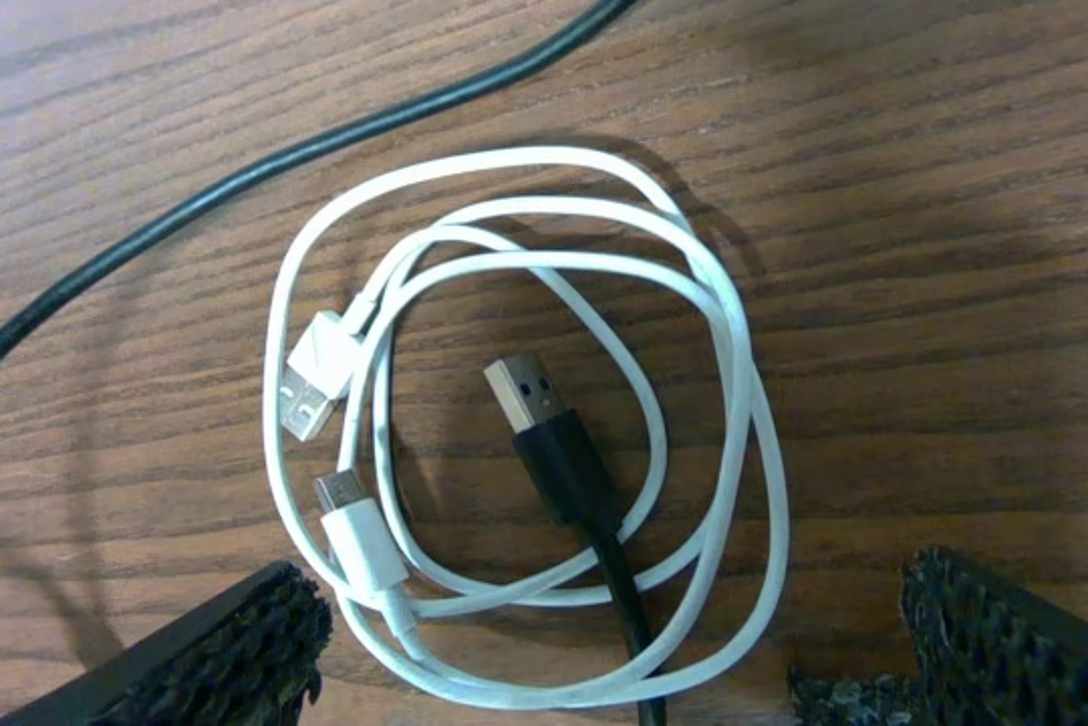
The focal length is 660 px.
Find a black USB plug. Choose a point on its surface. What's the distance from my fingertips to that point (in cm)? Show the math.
Where the fingertips would meet: pixel (603, 594), depth ~ 9.5 cm
Black USB plug: pixel (553, 442), depth ~ 11.5 cm
Ahead = object depth - fingertip depth = 11.5 - 9.5 = 2.0 cm
Right of the fingertips ~ -0.9 cm
Down from the fingertips ~ -2.0 cm
Total distance = sqrt(ahead**2 + right**2 + down**2) = sqrt(2.0**2 + (-0.9)**2 + (-2.0)**2) = 3.0 cm
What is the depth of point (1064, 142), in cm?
10.5
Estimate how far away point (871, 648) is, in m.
0.104
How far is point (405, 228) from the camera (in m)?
0.141
